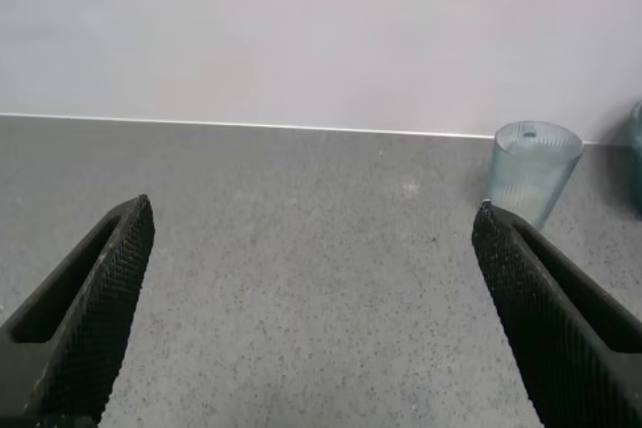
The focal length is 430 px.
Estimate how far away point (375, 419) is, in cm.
36.8
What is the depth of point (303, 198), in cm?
59.6
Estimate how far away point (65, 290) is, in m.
0.086
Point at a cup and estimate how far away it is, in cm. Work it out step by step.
Location: (536, 145)
Opposite edges: (493, 147), (563, 184)
Apparent span = sqrt((563 - 493)^2 + (184 - 147)^2) = 79 px
Physical span ≈ 8.1 cm
Depth = focal length * physical span / apparent span = 430 * 8.1 / 79 = 44.1 cm
